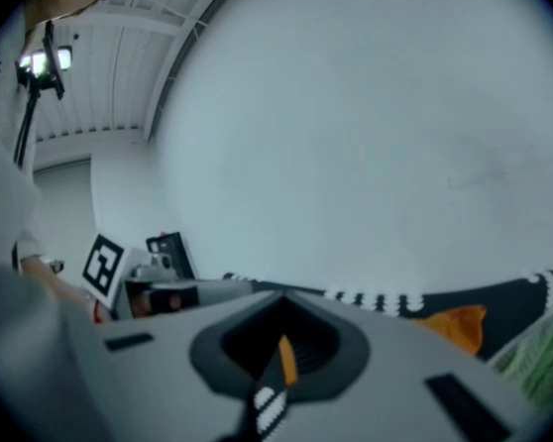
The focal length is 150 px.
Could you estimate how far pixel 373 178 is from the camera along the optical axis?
13.57 inches

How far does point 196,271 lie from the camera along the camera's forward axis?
4.859 ft

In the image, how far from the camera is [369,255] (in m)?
0.394

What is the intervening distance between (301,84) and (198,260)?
1.518m

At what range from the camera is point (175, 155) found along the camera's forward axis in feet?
4.053

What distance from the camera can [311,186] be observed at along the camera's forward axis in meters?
0.468

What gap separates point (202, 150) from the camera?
2.869 feet

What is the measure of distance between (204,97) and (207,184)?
0.598 meters

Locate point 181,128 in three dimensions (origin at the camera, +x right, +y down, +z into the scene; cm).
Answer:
(-83.9, -80.9, 106.5)

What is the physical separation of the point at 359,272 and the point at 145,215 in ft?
8.337

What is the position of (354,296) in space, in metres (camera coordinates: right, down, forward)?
(0.248, 0.245, 0.414)

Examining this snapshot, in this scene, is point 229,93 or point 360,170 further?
point 229,93

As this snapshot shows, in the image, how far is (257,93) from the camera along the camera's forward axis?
19.88 inches

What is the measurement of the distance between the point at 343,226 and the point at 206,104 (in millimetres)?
1059

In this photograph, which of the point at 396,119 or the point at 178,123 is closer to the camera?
the point at 396,119

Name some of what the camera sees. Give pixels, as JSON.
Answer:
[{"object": "cushion", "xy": [453, 326]}]

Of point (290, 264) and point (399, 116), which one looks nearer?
point (399, 116)

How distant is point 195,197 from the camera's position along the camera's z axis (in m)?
1.071
